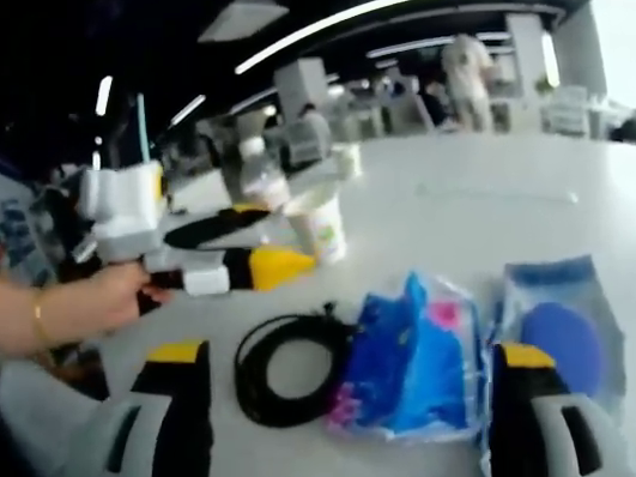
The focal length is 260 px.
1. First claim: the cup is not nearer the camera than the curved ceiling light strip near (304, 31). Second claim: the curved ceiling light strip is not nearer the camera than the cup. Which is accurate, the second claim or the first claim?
the second claim
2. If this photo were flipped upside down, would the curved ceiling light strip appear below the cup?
yes
